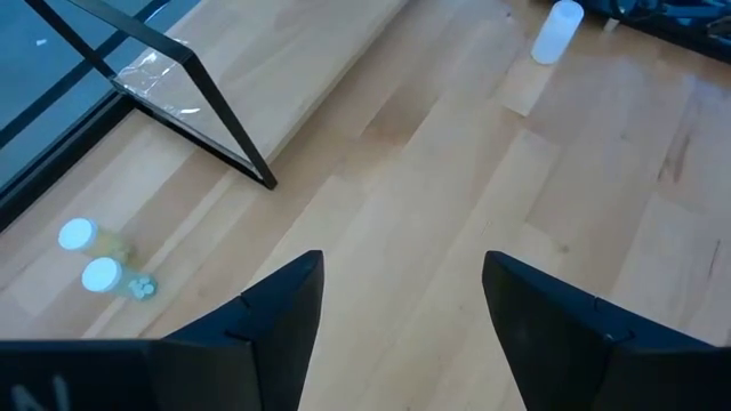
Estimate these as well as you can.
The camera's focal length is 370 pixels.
Q1. What's the planar correction from the current tool axis to the white cap @ (103, 272) (cm)?
A1. left 22 centimetres and down 9 centimetres

Q2. How far away along the pointing direction is the white cap @ (103, 272) from the gripper fingertips (cm)?
A2. ~15 centimetres

Q3. Euclidean distance, fingertips → the small white-capped medicine bottle @ (87, 239) (cm)?
A3. ~30 centimetres

